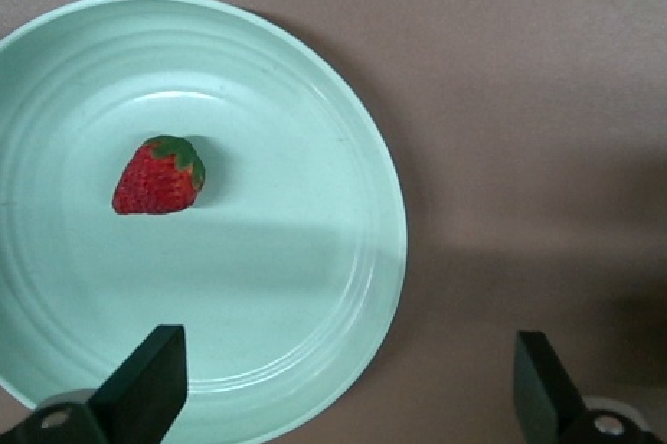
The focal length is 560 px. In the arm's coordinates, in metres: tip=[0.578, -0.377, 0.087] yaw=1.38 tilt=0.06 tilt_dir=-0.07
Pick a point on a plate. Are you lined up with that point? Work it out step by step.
Plate: pixel (281, 270)
Spot straight below the gripper: (361, 268)
Gap right in the picture: about -0.037 m
Gap up in the picture: about -0.004 m
Picture right, in the arm's axes = (cos(yaw), sin(yaw)) = (cos(1.38), sin(1.38)) = (0.190, 0.982)
Picture up, in the arm's axes = (-sin(yaw), cos(yaw)) = (-0.982, 0.190)
Move = gap right * picture right + gap up * picture up = -0.037 * (0.190, 0.982) + (-0.004) * (-0.982, 0.190) = (-0.003, -0.037) m
Goal = tip + move = (0.578, -0.377) + (-0.003, -0.037) = (0.575, -0.414) m
Length of the move = sqrt((-0.003)^2 + (-0.037)^2) = 0.037 m
Lined up (within 0.02 m)? 0.037 >= 0.02, so no
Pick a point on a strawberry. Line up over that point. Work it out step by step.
Strawberry: pixel (162, 179)
Spot straight below the gripper: (361, 268)
Gap right in the picture: about -0.077 m
Gap up in the picture: about 0.043 m
Picture right, in the arm's axes = (cos(yaw), sin(yaw)) = (cos(1.38), sin(1.38)) = (0.190, 0.982)
Picture up, in the arm's axes = (-sin(yaw), cos(yaw)) = (-0.982, 0.190)
Move = gap right * picture right + gap up * picture up = -0.077 * (0.190, 0.982) + 0.043 * (-0.982, 0.190) = (-0.057, -0.067) m
Goal = tip + move = (0.578, -0.377) + (-0.057, -0.067) = (0.521, -0.444) m
Length of the move = sqrt((-0.057)^2 + (-0.067)^2) = 0.088 m
Lined up before the move (within 0.02 m)? 0.088 >= 0.02, so no
